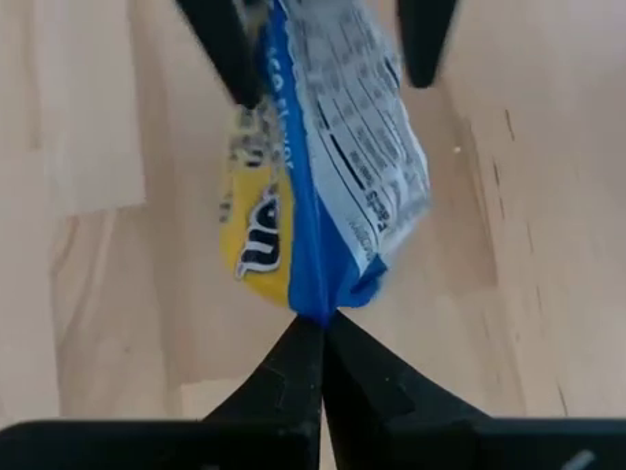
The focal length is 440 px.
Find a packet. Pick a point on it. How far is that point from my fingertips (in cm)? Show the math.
Where the fingertips would meet: at (324, 325), depth ≈ 10.9 cm
Packet: at (326, 196), depth ≈ 10.1 cm
Ahead = object depth − fingertip depth = 10.1 − 10.9 = -0.8 cm
Right of the fingertips ≈ 0.0 cm
Down from the fingertips ≈ -3.1 cm
Distance = √(ahead² + right² + down²) = √((-0.8)² + 0.0² + (-3.1)²) = 3.2 cm
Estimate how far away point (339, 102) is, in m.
0.105
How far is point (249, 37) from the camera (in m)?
0.099
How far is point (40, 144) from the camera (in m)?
0.199
